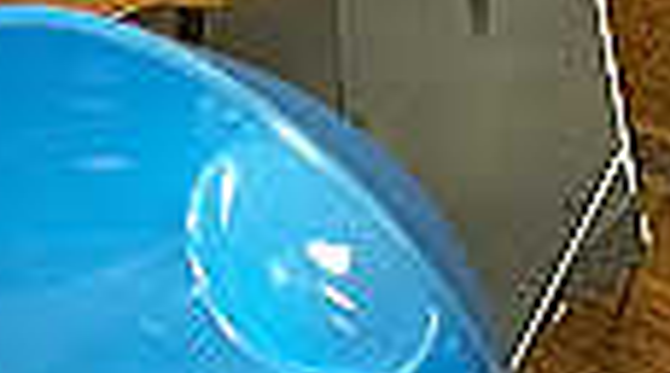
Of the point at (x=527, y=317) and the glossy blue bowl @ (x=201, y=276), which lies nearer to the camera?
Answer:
The glossy blue bowl @ (x=201, y=276).
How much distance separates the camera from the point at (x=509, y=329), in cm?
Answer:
38.5 cm.
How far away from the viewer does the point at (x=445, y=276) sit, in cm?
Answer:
10.1 cm.
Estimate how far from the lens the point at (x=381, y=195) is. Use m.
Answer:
0.104 m.
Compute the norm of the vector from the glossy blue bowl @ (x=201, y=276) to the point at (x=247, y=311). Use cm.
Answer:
2.2 cm.
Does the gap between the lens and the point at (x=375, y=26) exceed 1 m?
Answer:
No.
